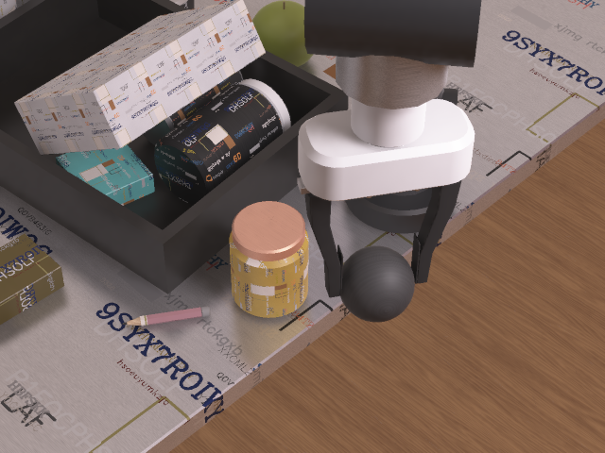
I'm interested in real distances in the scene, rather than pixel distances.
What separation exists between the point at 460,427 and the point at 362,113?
134.9 cm

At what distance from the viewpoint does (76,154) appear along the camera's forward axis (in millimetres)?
1558

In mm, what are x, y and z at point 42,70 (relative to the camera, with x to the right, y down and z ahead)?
(-315, -189, 1703)

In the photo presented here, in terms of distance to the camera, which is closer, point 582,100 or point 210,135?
point 210,135

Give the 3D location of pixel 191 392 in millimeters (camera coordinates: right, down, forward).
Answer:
(-108, 161, 1365)

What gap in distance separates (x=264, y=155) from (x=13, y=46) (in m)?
0.381

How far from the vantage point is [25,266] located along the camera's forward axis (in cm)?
143.9

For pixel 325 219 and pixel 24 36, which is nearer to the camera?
pixel 325 219

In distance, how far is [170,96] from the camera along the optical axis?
1.449 m

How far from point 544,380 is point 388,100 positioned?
1.450 m

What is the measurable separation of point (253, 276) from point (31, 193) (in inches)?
11.69

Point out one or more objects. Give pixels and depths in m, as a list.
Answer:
- pencil [170,316]: 1.420 m
- jar [268,260]: 1.367 m

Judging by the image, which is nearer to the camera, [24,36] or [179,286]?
[179,286]

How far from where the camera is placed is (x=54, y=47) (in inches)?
68.26

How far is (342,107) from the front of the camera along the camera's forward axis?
1.567 m

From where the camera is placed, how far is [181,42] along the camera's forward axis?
4.787ft

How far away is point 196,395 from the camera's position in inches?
53.61

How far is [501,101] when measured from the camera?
1.669 metres
